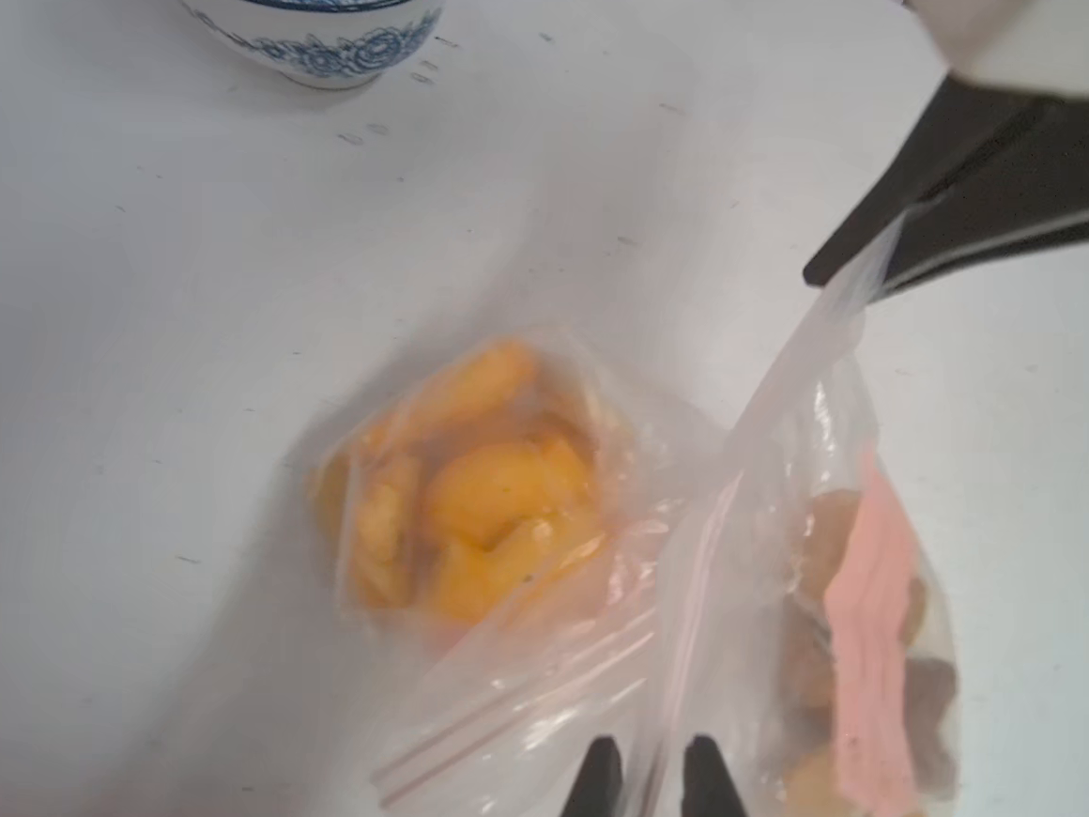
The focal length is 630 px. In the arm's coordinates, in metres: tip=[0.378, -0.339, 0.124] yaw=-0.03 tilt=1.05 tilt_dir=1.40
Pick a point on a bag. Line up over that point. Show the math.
Bag: pixel (500, 501)
Where the gripper would land: (536, 773)
Error right in the image ~ -0.017 m
Error up in the image ~ 0.062 m
Image right, in the arm's axes = (cos(yaw), sin(yaw)) = (cos(-0.03), sin(-0.03)) = (1.000, -0.030)
Image up, in the arm's axes = (-sin(yaw), cos(yaw)) = (0.030, 1.000)
Move = error right * image right + error up * image up = -0.017 * (1.000, -0.030) + 0.062 * (0.030, 1.000) = (-0.015, 0.063) m
Target = tip + move = (0.378, -0.339) + (-0.015, 0.063) = (0.363, -0.276) m
Length of the move = sqrt((-0.015)**2 + 0.063**2) = 0.065 m
Lined up before moving (within 0.02 m)? 0.065 >= 0.02, so no
